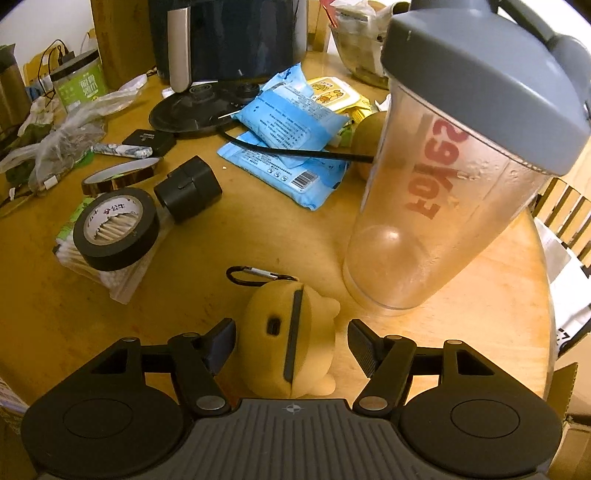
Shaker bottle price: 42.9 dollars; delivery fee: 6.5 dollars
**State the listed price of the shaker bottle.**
The shaker bottle is listed at 42.9 dollars.

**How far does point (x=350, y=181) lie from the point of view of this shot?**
254 millimeters

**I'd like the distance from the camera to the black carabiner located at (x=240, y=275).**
198 millimeters

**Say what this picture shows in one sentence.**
A black gripper reaches toward a small yellow pouch with a carabiner on a cluttered round wooden table.

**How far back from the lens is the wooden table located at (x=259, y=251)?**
210 millimeters

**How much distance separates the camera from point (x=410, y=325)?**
184 millimeters

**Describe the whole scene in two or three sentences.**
A wooden table is covered with assorted household items, including a clear shaker bottle with a grey lid, blue packs, a roll of black tape and a container of cotton swabs. A yellow pouch with a dark zip sits at the front, between the two black jaws of a gripper. A slatted wooden chair is partly visible on the right.

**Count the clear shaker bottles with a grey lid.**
Just one.

